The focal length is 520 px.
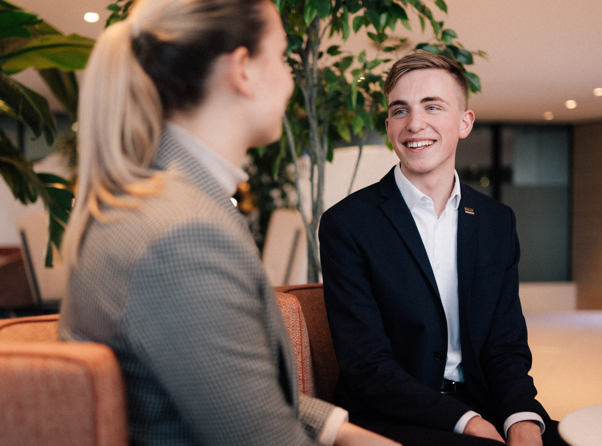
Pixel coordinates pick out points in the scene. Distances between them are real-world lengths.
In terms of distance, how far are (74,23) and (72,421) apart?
194 inches

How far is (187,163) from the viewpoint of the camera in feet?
2.24

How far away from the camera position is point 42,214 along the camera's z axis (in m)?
5.01

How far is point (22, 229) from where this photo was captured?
16.9ft

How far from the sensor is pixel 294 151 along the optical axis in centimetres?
201

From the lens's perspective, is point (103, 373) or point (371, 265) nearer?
point (103, 373)

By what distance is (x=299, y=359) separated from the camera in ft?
4.58

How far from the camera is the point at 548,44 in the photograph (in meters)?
5.14

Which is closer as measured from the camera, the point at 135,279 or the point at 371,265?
the point at 135,279

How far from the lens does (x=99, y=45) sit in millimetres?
690

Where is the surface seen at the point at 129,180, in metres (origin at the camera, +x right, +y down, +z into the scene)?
(-0.21, -0.05, 0.65)

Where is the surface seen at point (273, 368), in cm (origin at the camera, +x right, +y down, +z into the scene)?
(-3, 18, 64)

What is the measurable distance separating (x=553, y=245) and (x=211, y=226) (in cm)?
1008

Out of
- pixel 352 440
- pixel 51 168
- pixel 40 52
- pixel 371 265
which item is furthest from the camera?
pixel 51 168

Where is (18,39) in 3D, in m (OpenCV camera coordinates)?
(-1.05, -0.68, 1.93)

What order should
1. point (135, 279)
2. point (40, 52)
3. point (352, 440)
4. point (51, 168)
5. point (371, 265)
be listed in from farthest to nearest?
point (51, 168) → point (40, 52) → point (371, 265) → point (352, 440) → point (135, 279)

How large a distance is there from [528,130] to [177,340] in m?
9.90

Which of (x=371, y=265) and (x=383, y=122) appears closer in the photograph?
(x=371, y=265)

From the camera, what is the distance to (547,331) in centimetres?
598

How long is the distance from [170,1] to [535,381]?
409 cm

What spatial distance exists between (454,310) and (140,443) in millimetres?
901

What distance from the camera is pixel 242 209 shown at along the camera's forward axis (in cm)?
655

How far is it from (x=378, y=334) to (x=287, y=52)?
1.00 meters
